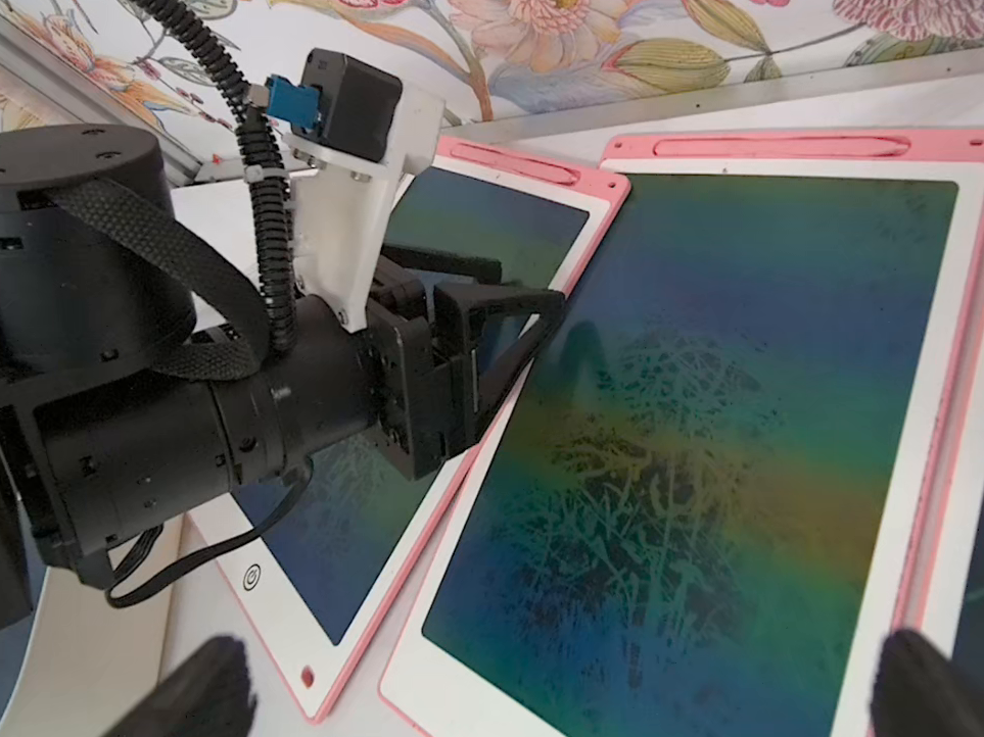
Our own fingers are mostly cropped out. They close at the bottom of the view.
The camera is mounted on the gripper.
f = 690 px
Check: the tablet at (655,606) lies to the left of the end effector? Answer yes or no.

No.

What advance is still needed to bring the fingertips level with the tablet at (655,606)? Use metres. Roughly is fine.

Close to 0.12 m.

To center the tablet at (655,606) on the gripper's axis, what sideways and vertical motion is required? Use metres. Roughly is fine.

Go 0.04 m right and 0.12 m down.

